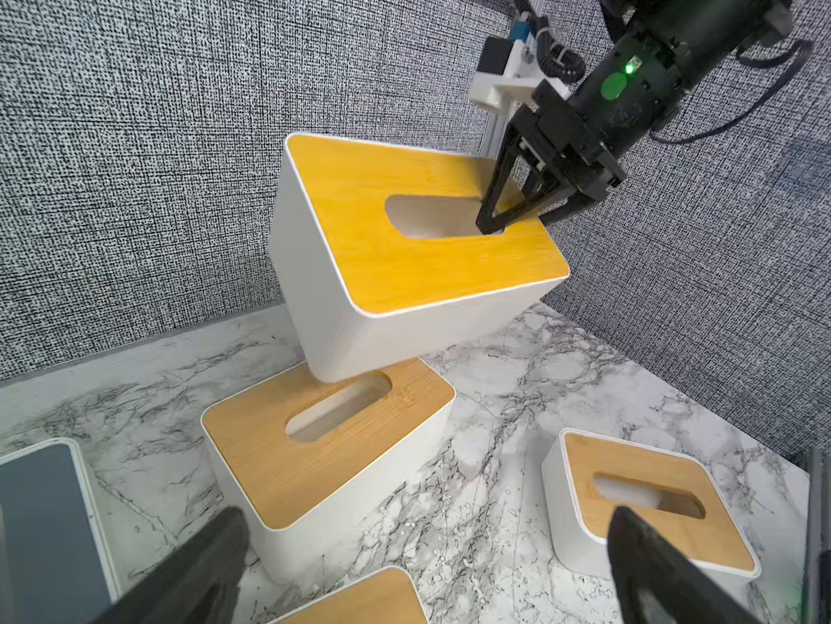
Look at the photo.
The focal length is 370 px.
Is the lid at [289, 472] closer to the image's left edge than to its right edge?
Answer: yes
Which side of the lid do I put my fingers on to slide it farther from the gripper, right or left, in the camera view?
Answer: right
